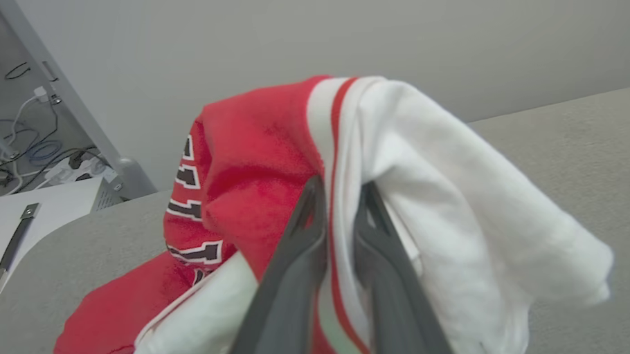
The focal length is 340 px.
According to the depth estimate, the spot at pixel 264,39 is 52.2 centimeters from the camera.
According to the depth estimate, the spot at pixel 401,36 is 54.6 centimeters from the camera.
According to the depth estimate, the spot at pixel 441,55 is 58.0 centimeters from the camera.
